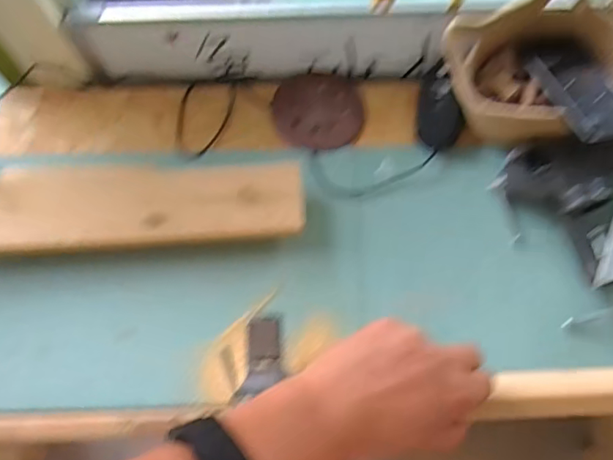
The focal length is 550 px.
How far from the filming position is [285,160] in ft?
2.21

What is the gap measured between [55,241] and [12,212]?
0.08 meters

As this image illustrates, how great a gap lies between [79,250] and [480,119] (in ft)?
1.53

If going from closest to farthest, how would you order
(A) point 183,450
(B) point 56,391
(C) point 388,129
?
(A) point 183,450 → (B) point 56,391 → (C) point 388,129

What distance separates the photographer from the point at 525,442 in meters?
1.07

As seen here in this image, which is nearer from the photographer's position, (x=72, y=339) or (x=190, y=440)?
(x=190, y=440)

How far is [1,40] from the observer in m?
0.68

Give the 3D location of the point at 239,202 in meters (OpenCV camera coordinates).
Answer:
(-0.076, -0.032, 0.639)

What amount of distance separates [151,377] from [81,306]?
0.357 ft

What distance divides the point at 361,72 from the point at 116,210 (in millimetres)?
352

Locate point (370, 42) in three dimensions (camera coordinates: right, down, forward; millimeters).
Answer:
(81, -234, 684)

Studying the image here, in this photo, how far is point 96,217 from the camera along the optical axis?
2.093ft

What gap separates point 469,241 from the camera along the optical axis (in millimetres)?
623

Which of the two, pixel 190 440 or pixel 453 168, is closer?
pixel 190 440

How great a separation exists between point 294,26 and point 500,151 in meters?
0.29

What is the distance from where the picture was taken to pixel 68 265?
0.61 m

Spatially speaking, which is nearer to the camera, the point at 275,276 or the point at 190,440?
the point at 190,440

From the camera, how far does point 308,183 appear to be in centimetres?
65.1

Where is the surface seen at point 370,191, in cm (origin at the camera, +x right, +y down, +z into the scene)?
(7.6, -4.5, 64.4)

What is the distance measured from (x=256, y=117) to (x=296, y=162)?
8.6cm

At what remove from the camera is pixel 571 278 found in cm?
58.9

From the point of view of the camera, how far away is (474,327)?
1.983 feet

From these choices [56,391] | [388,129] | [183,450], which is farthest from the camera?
[388,129]
